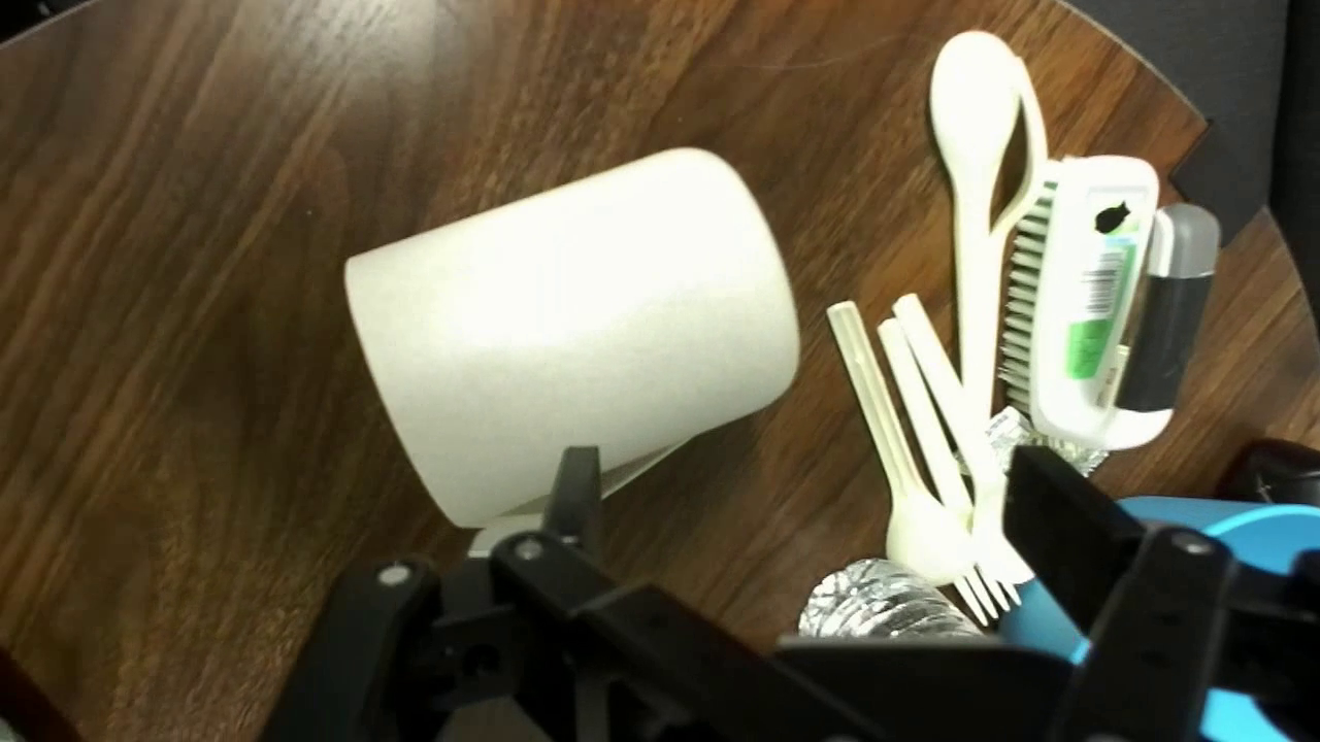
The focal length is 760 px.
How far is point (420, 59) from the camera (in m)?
0.220
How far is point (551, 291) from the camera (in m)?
0.177
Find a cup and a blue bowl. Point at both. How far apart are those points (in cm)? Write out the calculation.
Cup: at (574, 321), depth ≈ 17.7 cm
Blue bowl: at (1266, 532), depth ≈ 33.1 cm
Offset in the image plane ≈ 29.5 cm
Depth offset = 33.1 − 17.7 = 15.4 cm
Distance = √(offset in the image plane² + depth offset²) = √(29.5² + 15.4²) = 33.3 cm
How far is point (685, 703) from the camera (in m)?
0.078
